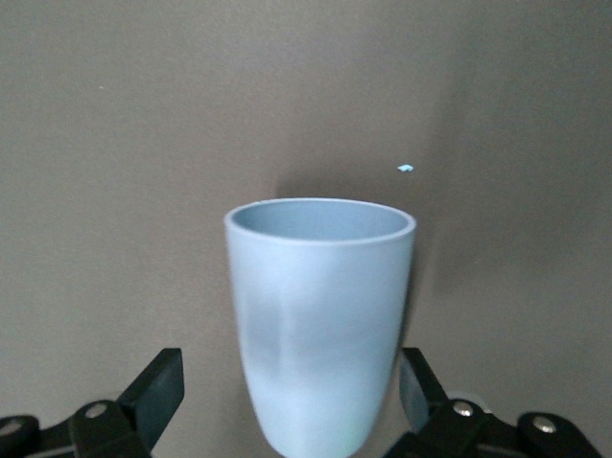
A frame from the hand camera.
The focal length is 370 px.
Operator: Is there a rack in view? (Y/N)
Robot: N
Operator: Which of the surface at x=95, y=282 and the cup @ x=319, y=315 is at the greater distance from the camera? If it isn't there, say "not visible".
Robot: the surface at x=95, y=282
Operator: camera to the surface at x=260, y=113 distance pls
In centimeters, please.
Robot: 19.3 centimeters
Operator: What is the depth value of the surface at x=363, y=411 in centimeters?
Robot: 17.4 centimeters
